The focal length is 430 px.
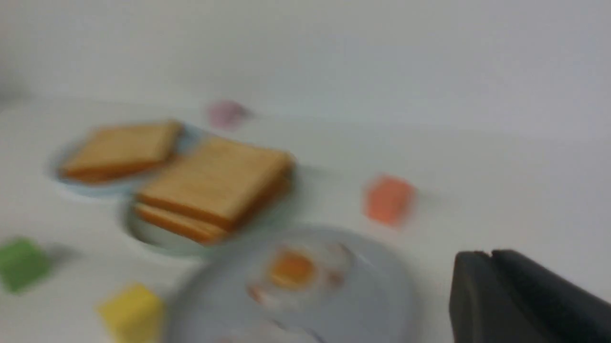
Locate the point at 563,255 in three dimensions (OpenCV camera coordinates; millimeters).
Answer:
(212, 65, 370)

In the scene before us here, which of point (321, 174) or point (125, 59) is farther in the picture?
point (125, 59)

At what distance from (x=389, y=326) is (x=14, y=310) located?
320 millimetres

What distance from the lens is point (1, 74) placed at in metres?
0.873

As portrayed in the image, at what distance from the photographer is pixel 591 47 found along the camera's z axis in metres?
0.475

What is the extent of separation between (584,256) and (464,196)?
0.405 feet

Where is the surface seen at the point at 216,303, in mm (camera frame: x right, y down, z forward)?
(-80, 101, 353)

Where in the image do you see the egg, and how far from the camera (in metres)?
[290, 269], 0.362 metres

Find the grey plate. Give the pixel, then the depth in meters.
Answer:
[372,295], 0.347 meters

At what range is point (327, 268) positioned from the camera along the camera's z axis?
35.9 cm

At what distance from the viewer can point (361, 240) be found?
0.390 meters

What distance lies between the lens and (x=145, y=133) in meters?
0.583

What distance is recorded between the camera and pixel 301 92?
0.637 m

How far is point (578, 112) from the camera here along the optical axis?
51.2 centimetres

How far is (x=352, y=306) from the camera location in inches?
13.35

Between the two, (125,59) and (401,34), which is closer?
(401,34)

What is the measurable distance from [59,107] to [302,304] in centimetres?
69.7

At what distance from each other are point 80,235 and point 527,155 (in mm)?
509
